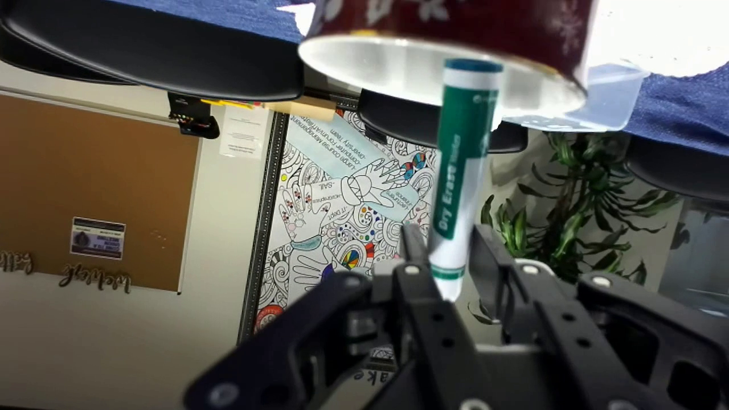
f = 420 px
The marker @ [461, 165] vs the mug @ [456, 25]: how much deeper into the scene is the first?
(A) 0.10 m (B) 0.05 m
B
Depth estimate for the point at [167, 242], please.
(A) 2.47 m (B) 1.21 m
A
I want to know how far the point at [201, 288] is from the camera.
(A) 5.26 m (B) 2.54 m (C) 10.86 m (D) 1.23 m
B
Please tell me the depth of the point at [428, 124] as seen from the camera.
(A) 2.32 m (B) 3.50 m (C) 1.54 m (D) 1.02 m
D
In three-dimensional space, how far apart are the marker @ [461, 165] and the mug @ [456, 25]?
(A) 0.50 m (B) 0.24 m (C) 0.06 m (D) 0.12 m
C
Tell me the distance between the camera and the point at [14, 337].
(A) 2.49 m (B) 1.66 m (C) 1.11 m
A
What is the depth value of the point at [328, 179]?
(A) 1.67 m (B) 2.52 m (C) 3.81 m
B
